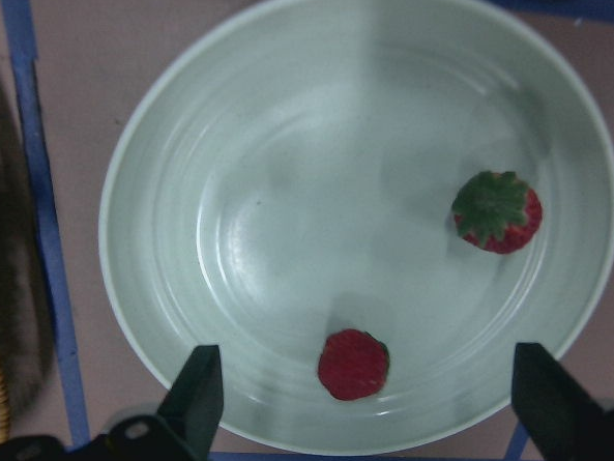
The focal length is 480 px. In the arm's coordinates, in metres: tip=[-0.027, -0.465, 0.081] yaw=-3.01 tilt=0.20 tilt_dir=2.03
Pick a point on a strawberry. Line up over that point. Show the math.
Strawberry: pixel (496, 208)
Where the gripper would land: (351, 276)
Gap right in the picture ≈ 0.050 m
Gap up in the picture ≈ 0.038 m
Picture right, in the arm's axes = (cos(yaw), sin(yaw)) = (cos(-3.01), sin(-3.01)) = (-0.991, -0.131)
Picture up, in the arm's axes = (-sin(yaw), cos(yaw)) = (0.131, -0.991)
Move = gap right × picture right + gap up × picture up = 0.050 × (-0.991, -0.131) + 0.038 × (0.131, -0.991) = (-0.045, -0.044) m
Goal = tip + move = (-0.027, -0.465) + (-0.045, -0.044) = (-0.072, -0.509) m
Distance to move = √((-0.045)² + (-0.044)²) = 0.063 m
Lined up already (within 0.02 m)? 0.063 ≥ 0.02, so no
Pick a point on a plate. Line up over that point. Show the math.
Plate: pixel (289, 169)
Where the gripper would land: (351, 276)
Gap right in the picture ≈ -0.024 m
Gap up in the picture ≈ 0.049 m
Picture right, in the arm's axes = (cos(yaw), sin(yaw)) = (cos(-3.01), sin(-3.01)) = (-0.991, -0.131)
Picture up, in the arm's axes = (-sin(yaw), cos(yaw)) = (0.131, -0.991)
Move = gap right × picture right + gap up × picture up = -0.024 × (-0.991, -0.131) + 0.049 × (0.131, -0.991) = (0.030, -0.045) m
Goal = tip + move = (-0.027, -0.465) + (0.030, -0.045) = (0.003, -0.510) m
Distance to move = √(0.030² + (-0.045)²) = 0.054 m
Lined up already (within 0.02 m)? 0.054 ≥ 0.02, so no
